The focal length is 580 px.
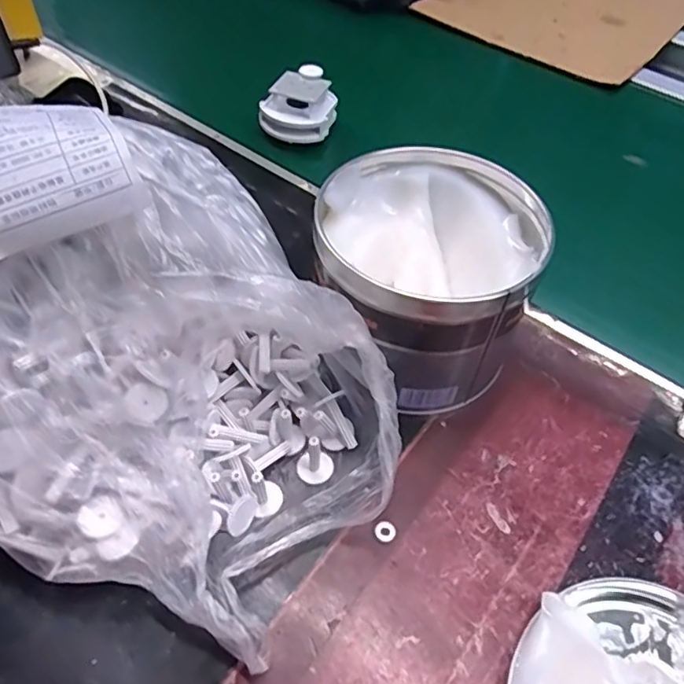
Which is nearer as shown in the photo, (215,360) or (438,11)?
(215,360)

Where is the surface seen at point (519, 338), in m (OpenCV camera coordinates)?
(0.119, -0.002, 0.387)

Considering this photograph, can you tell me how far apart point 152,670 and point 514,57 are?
0.71 meters

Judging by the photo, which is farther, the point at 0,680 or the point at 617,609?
the point at 617,609

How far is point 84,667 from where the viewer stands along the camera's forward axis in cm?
25.7

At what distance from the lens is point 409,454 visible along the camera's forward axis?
33.2 centimetres

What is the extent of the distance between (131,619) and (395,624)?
0.12 meters

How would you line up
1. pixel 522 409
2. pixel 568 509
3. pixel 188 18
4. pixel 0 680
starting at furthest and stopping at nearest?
pixel 188 18 > pixel 522 409 > pixel 568 509 > pixel 0 680

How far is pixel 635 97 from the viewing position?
25.25 inches

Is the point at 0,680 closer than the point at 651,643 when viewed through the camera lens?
Yes

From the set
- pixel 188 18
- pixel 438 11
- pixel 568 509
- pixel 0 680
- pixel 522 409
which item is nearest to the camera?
pixel 0 680

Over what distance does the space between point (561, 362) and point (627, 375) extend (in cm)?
4.3

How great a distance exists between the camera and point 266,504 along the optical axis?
1.009ft

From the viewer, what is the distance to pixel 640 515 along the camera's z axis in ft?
1.04

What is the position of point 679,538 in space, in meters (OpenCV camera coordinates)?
(0.182, 0.106, 0.310)

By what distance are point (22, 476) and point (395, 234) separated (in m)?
0.23

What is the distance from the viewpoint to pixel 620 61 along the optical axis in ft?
2.17

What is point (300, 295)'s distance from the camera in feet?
0.87

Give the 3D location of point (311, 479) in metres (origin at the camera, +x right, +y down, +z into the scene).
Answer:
(-0.017, 0.076, 0.318)

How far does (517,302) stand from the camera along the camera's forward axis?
0.29 meters

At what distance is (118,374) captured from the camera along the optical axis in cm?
27.9

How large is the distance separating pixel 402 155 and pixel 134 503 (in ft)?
0.79

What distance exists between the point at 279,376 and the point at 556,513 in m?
0.17
